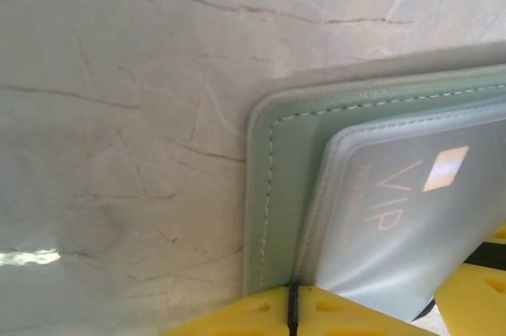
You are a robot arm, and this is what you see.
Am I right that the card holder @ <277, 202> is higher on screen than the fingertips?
Yes
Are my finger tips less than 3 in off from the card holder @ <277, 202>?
Yes
